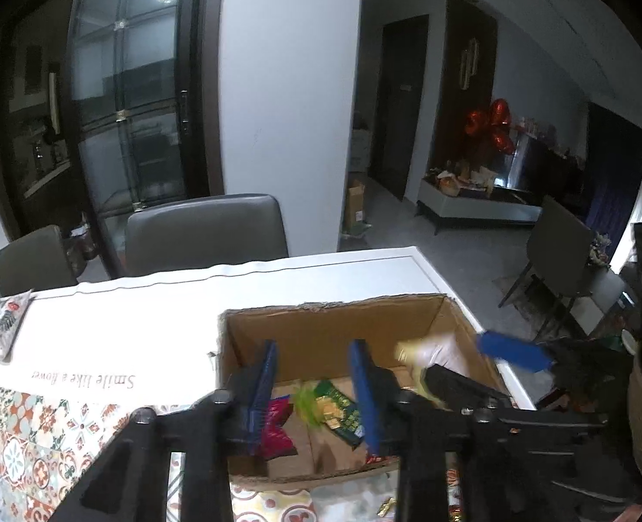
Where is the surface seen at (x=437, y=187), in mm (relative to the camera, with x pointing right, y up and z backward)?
(1000, 639, -2083)

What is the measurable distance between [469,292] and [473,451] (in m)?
1.840

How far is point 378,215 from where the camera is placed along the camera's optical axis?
2398 millimetres

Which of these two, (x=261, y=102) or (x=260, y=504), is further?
(x=261, y=102)

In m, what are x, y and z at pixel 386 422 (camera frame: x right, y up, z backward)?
(0.021, -0.050, -0.071)

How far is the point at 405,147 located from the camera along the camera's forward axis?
99.26 inches

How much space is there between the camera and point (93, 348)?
1.037 feet

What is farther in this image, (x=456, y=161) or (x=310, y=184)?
(x=456, y=161)

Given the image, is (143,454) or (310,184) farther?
(310,184)

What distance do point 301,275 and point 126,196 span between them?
1.222 m

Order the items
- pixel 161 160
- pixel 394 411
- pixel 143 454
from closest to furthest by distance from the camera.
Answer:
pixel 143 454 → pixel 394 411 → pixel 161 160

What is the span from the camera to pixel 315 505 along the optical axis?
0.196 metres

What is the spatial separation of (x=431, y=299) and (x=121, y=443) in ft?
0.898

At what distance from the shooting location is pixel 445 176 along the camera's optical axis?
198.7 centimetres

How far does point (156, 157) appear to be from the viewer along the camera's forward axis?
3.465 feet

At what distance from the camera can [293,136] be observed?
3.633 ft

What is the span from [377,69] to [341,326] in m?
3.489

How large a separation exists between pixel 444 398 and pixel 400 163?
2892 millimetres

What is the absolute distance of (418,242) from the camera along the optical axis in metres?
2.065

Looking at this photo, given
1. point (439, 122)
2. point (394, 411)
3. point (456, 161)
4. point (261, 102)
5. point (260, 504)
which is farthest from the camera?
point (456, 161)

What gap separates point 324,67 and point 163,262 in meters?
1.017

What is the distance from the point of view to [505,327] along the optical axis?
135.3 centimetres

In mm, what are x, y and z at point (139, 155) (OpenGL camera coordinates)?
(-878, 538, -1017)
